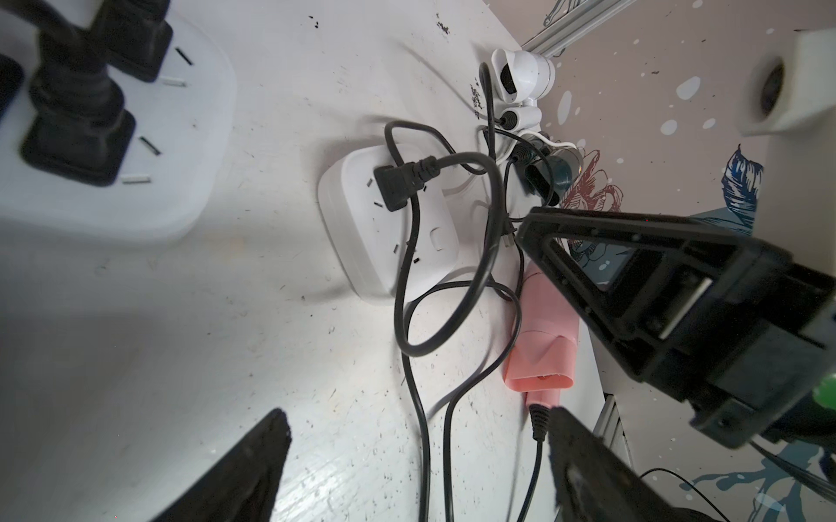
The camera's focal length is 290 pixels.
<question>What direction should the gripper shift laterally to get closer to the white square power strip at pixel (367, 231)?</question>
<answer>left</answer>
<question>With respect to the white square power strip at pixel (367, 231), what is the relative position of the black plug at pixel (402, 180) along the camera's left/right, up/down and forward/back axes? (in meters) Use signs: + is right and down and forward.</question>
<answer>[+0.020, -0.031, +0.011]</answer>
